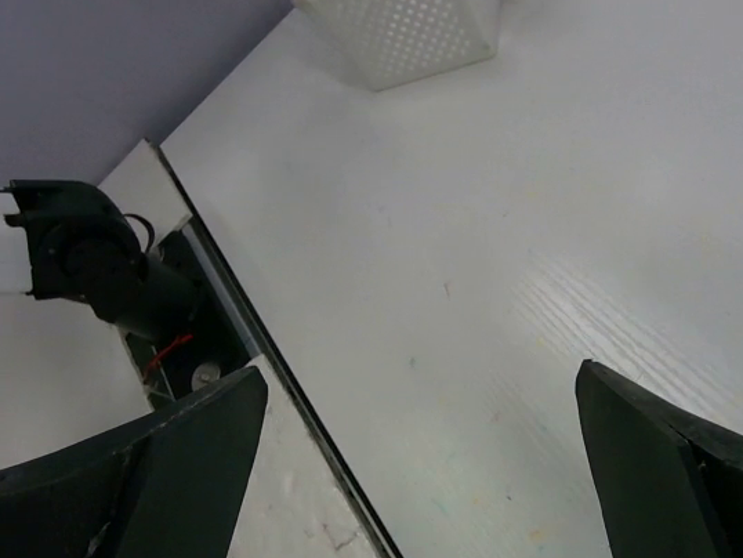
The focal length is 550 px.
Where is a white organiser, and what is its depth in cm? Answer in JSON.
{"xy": [406, 25], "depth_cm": 42.0}
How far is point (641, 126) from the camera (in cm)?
35.6
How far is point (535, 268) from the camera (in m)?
0.348
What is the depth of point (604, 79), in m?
0.384
